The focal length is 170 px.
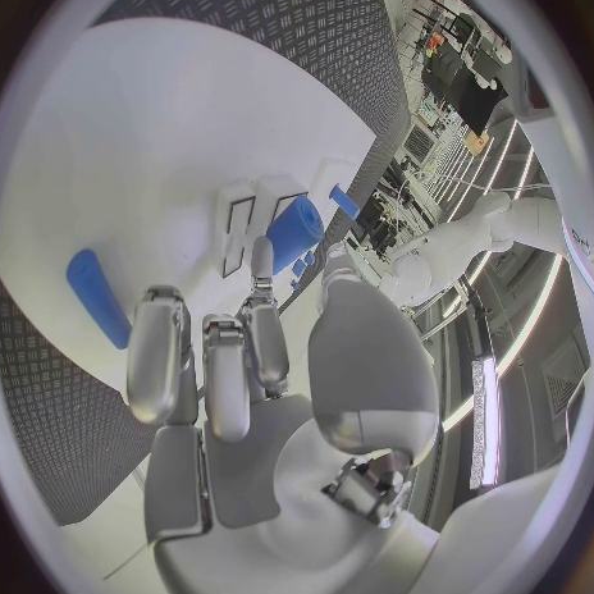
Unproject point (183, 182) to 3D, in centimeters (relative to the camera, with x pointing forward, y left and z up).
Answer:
(6.4, 5.3, 4.3)

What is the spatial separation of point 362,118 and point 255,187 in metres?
0.170

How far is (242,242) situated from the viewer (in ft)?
0.387

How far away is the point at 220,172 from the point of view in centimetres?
7.8

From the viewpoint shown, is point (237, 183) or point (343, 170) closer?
point (237, 183)

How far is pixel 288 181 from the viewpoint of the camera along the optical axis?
4.87 inches

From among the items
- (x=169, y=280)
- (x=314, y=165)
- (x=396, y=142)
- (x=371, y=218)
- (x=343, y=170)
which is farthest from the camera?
(x=371, y=218)

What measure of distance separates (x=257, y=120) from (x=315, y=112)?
0.180 feet

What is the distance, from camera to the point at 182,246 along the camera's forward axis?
86 mm

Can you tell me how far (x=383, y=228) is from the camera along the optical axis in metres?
1.719

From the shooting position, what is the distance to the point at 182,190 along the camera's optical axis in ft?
0.215

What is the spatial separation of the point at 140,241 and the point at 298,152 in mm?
119

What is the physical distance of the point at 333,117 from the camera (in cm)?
11.8

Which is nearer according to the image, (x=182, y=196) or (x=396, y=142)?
(x=182, y=196)

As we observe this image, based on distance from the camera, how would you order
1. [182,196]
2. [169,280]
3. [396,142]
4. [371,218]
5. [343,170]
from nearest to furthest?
[182,196] → [169,280] → [343,170] → [396,142] → [371,218]

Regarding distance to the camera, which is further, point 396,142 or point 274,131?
point 396,142

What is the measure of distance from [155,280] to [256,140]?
8.8cm

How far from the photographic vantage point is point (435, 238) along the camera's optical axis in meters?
0.291

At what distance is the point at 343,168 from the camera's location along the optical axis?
0.206 m

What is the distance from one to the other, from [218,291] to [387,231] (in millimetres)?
1973

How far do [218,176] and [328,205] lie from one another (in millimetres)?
201

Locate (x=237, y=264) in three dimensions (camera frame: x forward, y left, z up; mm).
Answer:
(130, 47, 21)

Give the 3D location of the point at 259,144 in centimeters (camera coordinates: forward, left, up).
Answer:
(8.5, 2.2, 7.3)
